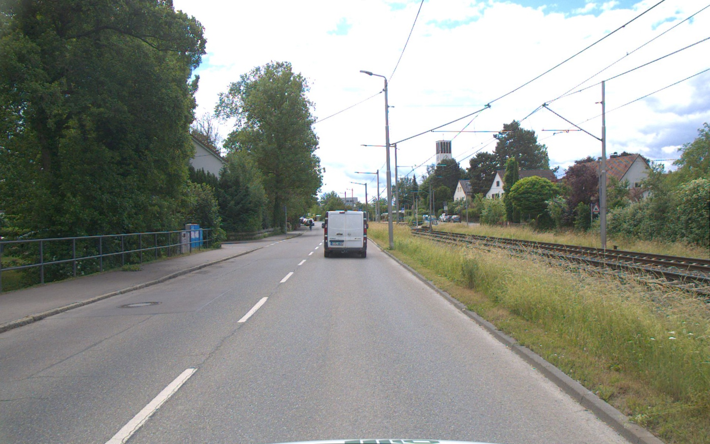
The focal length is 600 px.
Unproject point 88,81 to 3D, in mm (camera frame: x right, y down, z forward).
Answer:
(-9144, -4392, 20073)

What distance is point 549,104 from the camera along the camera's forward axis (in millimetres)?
32038

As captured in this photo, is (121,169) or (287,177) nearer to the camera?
(121,169)

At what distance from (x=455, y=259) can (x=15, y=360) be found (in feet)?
33.5

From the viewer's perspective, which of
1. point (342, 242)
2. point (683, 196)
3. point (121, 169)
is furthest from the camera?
point (683, 196)

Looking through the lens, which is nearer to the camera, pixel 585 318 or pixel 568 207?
pixel 585 318

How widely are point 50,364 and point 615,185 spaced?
5989 cm

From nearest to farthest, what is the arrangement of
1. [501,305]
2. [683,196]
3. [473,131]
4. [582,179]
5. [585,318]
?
[585,318]
[501,305]
[473,131]
[683,196]
[582,179]

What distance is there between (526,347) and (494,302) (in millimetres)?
3200

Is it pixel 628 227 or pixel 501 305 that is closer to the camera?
pixel 501 305

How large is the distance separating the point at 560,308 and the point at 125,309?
784 centimetres

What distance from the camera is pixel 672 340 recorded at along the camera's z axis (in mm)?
5160

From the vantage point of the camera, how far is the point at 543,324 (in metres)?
8.22

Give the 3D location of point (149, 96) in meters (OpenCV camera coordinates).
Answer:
(-6.80, -3.75, 19.22)

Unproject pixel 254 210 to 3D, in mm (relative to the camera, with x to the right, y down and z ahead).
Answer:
(-9716, -709, 54779)

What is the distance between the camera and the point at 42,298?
1288 centimetres

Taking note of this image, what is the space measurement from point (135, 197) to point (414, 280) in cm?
1251

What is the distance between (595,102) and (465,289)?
23.2 m

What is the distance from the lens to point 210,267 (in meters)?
22.1

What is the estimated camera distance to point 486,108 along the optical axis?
104ft

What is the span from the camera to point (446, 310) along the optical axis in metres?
10.5

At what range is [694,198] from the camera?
115ft

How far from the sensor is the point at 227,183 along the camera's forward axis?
180 feet
